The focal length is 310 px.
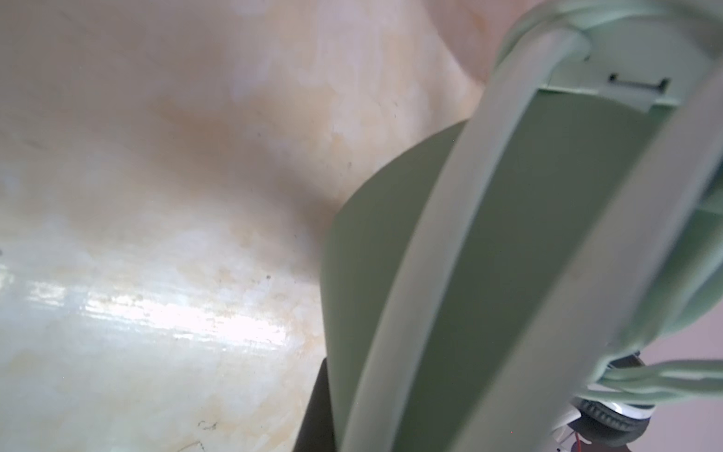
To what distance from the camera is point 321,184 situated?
0.136 meters

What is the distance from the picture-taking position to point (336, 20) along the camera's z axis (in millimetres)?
111

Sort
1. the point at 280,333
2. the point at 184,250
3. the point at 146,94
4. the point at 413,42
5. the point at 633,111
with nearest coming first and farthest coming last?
the point at 633,111, the point at 146,94, the point at 184,250, the point at 413,42, the point at 280,333

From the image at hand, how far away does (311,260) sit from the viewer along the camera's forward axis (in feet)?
0.489

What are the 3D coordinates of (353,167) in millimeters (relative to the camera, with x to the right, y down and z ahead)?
(-4, -26, 142)

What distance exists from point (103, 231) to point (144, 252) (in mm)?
14

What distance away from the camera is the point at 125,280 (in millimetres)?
105

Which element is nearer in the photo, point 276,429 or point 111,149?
point 111,149

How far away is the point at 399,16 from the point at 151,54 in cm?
9.4

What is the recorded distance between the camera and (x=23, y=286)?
0.089 metres

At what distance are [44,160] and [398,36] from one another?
0.129 meters

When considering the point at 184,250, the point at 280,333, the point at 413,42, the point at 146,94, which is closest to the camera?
the point at 146,94

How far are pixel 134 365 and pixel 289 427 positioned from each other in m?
0.101

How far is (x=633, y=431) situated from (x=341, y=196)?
1.449 ft

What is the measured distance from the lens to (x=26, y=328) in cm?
9.4

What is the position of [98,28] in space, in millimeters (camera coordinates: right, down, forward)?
(-71, -49, 75)

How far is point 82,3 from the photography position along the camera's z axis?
2.81 inches

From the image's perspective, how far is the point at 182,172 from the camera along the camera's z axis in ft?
0.332

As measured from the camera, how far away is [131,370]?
0.119 meters

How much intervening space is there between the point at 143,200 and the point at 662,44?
13.6 cm

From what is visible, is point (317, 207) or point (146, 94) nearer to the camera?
point (146, 94)

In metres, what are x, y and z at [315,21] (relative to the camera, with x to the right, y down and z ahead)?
(-0.017, -0.070, 0.107)

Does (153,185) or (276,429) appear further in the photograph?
(276,429)
